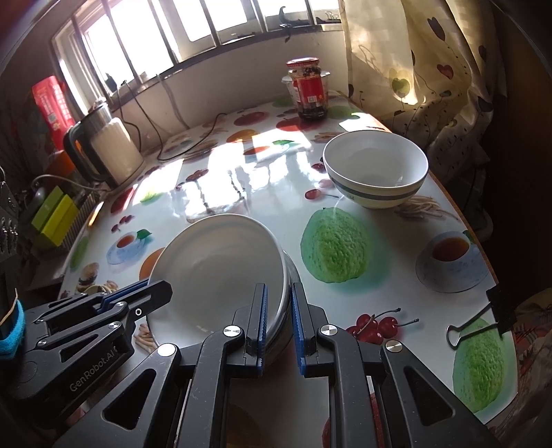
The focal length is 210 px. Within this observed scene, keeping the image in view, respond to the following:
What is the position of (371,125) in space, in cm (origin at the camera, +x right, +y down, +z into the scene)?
(18.3, -20.8, 33.7)

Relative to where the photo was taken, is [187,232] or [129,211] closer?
[187,232]

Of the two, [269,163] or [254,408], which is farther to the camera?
[269,163]

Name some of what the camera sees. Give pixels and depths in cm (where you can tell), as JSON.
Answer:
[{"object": "steel bowl", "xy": [285, 302], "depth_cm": 11.1}, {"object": "binder clip", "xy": [476, 327]}, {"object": "white bowl", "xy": [214, 269], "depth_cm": 16.7}]

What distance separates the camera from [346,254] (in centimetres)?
19.8

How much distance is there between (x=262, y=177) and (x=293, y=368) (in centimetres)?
25.3

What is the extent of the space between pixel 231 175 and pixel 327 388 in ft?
1.036

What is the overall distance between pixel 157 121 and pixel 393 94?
0.702 metres

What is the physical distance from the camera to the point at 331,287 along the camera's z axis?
18.2 centimetres

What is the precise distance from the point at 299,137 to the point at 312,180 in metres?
0.136

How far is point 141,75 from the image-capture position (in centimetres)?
43.0

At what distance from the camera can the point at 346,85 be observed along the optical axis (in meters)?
0.515

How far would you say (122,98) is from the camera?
1.496ft

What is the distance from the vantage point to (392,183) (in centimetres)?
21.4

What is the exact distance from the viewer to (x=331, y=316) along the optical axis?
6.54 inches

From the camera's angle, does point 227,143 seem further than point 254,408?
Yes

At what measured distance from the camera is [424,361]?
0.382ft

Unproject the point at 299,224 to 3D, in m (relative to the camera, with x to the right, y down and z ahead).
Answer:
(0.027, -0.011, 0.236)
